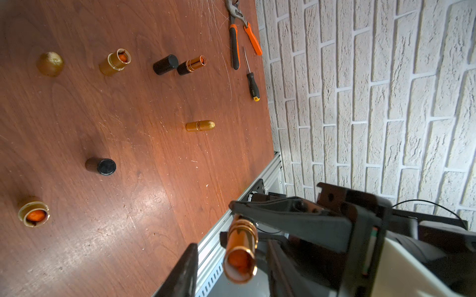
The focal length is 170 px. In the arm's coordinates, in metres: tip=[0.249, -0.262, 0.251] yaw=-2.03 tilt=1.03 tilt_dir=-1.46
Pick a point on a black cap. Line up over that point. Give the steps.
Black cap: at (103, 166)
Spot straight below the gripper: (234, 247)
Offset right in the image: about -0.007 m
Offset up in the image: about 0.037 m
Image right, in the arm's axes = (cos(yaw), sin(yaw)) = (cos(-2.03), sin(-2.03)) = (-0.443, -0.896)
Image up, in the arm's axes = (-sin(yaw), cos(yaw)) = (0.896, -0.443)
Move = offset right * image right + offset up * image up = -0.007 * (-0.443, -0.896) + 0.037 * (0.896, -0.443) = (0.036, -0.010) m
Goal = tip + move = (0.249, -0.262) + (0.036, -0.010) = (0.285, -0.272) m
Length of the move = sqrt(0.036^2 + (-0.010)^2) = 0.037 m
Lined up already (within 0.02 m)? 0.037 >= 0.02, so no
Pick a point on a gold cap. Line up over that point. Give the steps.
Gold cap: at (50, 63)
Spot straight below the gripper: (234, 247)
Offset right in the image: about -0.049 m
Offset up in the image: about 0.141 m
Image right, in the arm's axes = (cos(yaw), sin(yaw)) = (cos(-2.03), sin(-2.03)) = (-0.443, -0.896)
Image up, in the arm's axes = (-sin(yaw), cos(yaw)) = (0.896, -0.443)
Move = offset right * image right + offset up * image up = -0.049 * (-0.443, -0.896) + 0.141 * (0.896, -0.443) = (0.148, -0.019) m
Goal = tip + move = (0.249, -0.262) + (0.148, -0.019) = (0.397, -0.281) m
Length of the move = sqrt(0.148^2 + (-0.019)^2) = 0.149 m
Lined up already (within 0.02 m)? 0.149 >= 0.02, so no
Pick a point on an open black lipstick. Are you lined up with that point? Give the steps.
Open black lipstick: at (191, 65)
Spot straight below the gripper: (234, 247)
Offset right in the image: about 0.130 m (measured in the arm's xy plane; from this camera angle, the point appears left of the landing spot)
Offset up in the image: about 0.208 m
Image right, in the arm's axes = (cos(yaw), sin(yaw)) = (cos(-2.03), sin(-2.03)) = (-0.443, -0.896)
Image up, in the arm's axes = (-sin(yaw), cos(yaw)) = (0.896, -0.443)
Move = offset right * image right + offset up * image up = 0.130 * (-0.443, -0.896) + 0.208 * (0.896, -0.443) = (0.129, -0.209) m
Goal = tip + move = (0.249, -0.262) + (0.129, -0.209) = (0.378, -0.471) m
Length of the move = sqrt(0.129^2 + (-0.209)^2) = 0.246 m
Lined up (within 0.02 m)? 0.246 >= 0.02, so no
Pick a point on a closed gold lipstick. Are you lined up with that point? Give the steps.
Closed gold lipstick: at (200, 125)
Spot straight below the gripper: (234, 247)
Offset right in the image: about 0.153 m (measured in the arm's xy plane; from this camera angle, the point appears left of the landing spot)
Offset up in the image: about 0.105 m
Image right, in the arm's axes = (cos(yaw), sin(yaw)) = (cos(-2.03), sin(-2.03)) = (-0.443, -0.896)
Image up, in the arm's axes = (-sin(yaw), cos(yaw)) = (0.896, -0.443)
Move = offset right * image right + offset up * image up = 0.153 * (-0.443, -0.896) + 0.105 * (0.896, -0.443) = (0.026, -0.184) m
Goal = tip + move = (0.249, -0.262) + (0.026, -0.184) = (0.275, -0.446) m
Length of the move = sqrt(0.026^2 + (-0.184)^2) = 0.186 m
Lined up (within 0.02 m)? 0.186 >= 0.02, so no
